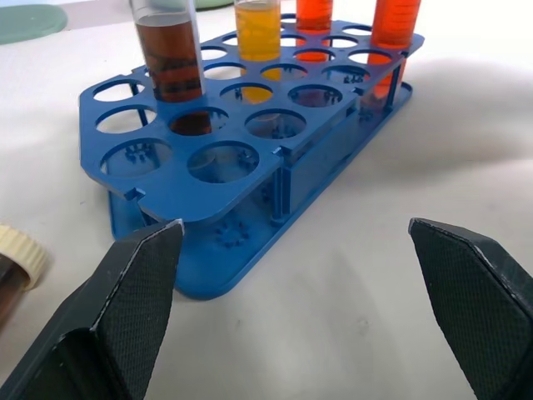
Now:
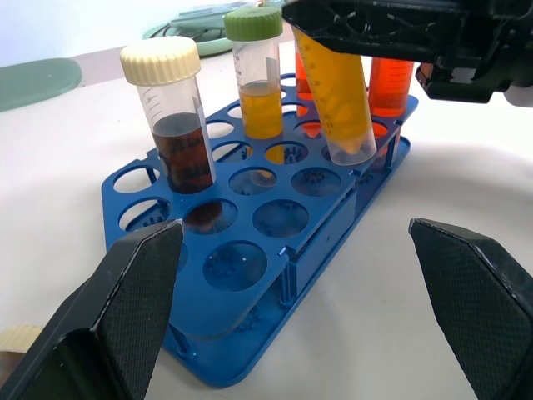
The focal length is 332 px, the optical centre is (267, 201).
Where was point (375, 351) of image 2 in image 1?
[372, 270]
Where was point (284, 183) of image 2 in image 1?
[280, 96]
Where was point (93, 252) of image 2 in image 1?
[69, 174]
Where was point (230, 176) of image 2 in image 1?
[221, 90]
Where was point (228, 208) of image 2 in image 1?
[218, 119]
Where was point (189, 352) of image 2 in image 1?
hidden
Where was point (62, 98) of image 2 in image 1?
[45, 39]
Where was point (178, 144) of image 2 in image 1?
[165, 38]
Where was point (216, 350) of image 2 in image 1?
[198, 264]
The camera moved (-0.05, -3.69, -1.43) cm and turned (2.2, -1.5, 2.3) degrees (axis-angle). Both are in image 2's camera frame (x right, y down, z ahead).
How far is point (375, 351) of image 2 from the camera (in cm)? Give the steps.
Match in image 1: (372, 270)
Lens distortion: small
With the camera's turn undone = (372, 270) rotated by (-2.2, 1.5, -2.3) degrees = (386, 280)
Shift in y = 280 − 351 = -71 px
Pixels from centre = 280 − 201 = 79 px
Depth = (focal length × move down − pixels from centre × move ahead) ÷ shift = (332 × (-3.69) − 79 × (-1.43)) ÷ (-71) = (-1225.08 − (-112.97)) ÷ (-71) = -1112.11 ÷ (-71) = 15.7 cm
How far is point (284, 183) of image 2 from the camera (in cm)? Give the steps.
Match in image 1: (280, 96)
Lens distortion: small
With the camera's turn undone = (280, 96) rotated by (-2.2, 1.5, -2.3) degrees = (285, 109)
Shift in y = 109 − 183 = -74 px
Pixels from centre = 109 − 201 = -92 px
Depth = (focal length × move down − pixels from centre × move ahead) ÷ shift = (332 × (-3.69) − (-92) × (-1.43)) ÷ (-74) = (-1225.08 − 131.56) ÷ (-74) = -1356.64 ÷ (-74) = 18.3 cm
